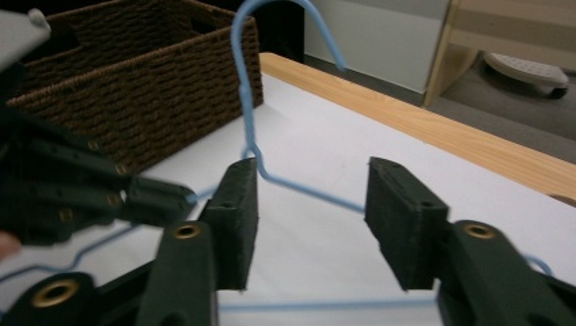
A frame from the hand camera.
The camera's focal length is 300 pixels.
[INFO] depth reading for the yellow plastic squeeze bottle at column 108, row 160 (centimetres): yellow plastic squeeze bottle not found
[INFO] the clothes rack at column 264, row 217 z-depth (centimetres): not in this picture
